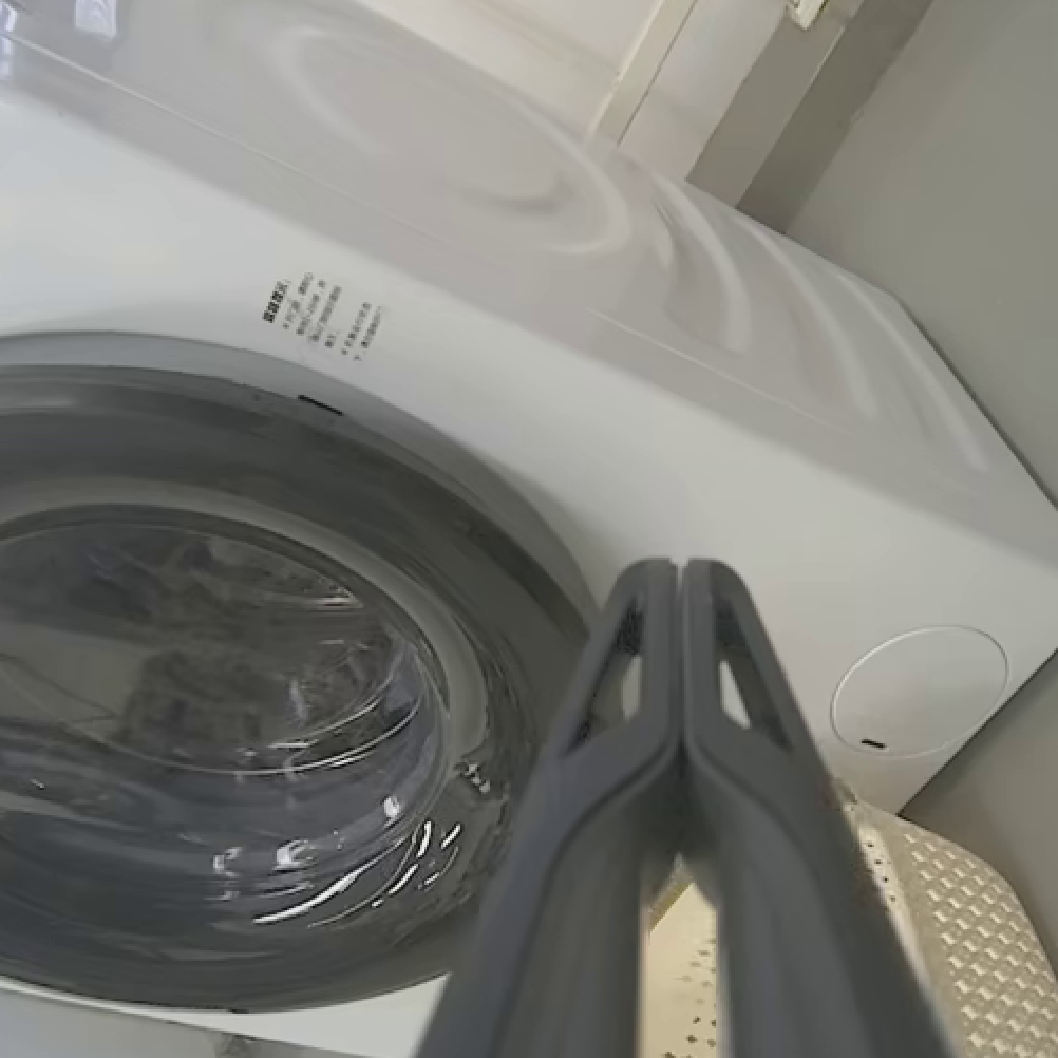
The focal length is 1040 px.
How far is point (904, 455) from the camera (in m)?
0.556
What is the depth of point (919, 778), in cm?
60.4
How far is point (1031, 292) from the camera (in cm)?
77.0
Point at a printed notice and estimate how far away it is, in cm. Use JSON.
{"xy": [315, 309], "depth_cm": 42.6}
